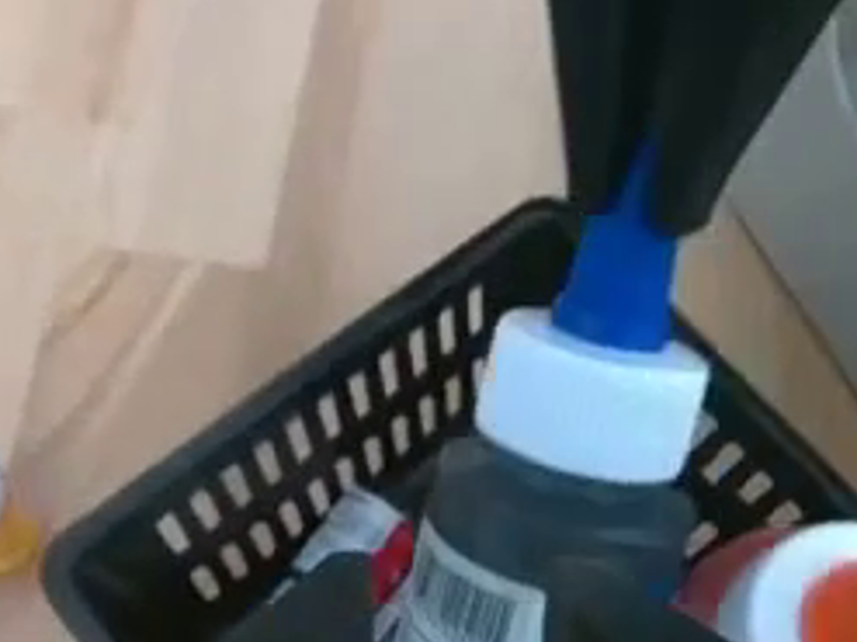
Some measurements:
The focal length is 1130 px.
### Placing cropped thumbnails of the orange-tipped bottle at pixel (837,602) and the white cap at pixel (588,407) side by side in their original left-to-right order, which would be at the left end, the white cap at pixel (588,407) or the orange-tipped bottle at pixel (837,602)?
the white cap

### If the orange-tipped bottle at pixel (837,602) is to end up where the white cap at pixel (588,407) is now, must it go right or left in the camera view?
left

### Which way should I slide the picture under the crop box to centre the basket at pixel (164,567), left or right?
right

